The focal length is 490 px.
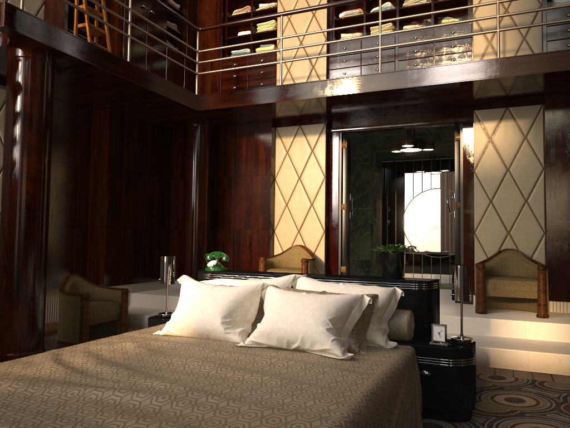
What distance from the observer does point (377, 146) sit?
6732mm

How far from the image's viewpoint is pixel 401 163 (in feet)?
22.7

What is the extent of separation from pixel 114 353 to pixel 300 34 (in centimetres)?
361

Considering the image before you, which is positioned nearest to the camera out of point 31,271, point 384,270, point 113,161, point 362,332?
point 362,332

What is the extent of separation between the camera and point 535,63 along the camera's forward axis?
3.88 m

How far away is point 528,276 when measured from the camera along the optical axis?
4.31 meters

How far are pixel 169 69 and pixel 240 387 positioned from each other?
477 centimetres

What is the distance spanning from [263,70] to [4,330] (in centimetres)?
382

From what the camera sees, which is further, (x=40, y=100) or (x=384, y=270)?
(x=40, y=100)

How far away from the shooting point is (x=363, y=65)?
5.28 metres

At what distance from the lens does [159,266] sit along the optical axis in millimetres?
5800

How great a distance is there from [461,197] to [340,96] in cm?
158

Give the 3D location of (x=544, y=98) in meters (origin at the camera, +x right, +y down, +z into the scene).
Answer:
(2.33, -1.04, 4.43)

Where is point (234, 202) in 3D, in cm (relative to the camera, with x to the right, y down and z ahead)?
(-58, -13, 564)

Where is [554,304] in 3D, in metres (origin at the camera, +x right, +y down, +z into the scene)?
(2.36, 0.79, 4.32)

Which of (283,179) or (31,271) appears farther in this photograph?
(283,179)

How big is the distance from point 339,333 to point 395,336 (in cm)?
52

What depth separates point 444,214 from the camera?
664cm

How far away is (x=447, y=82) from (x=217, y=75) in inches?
115

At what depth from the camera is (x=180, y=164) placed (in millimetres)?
5972

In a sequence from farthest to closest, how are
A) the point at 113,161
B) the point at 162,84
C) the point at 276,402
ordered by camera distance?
1. the point at 113,161
2. the point at 162,84
3. the point at 276,402

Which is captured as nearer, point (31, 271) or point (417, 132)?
point (31, 271)

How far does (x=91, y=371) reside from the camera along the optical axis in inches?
71.7
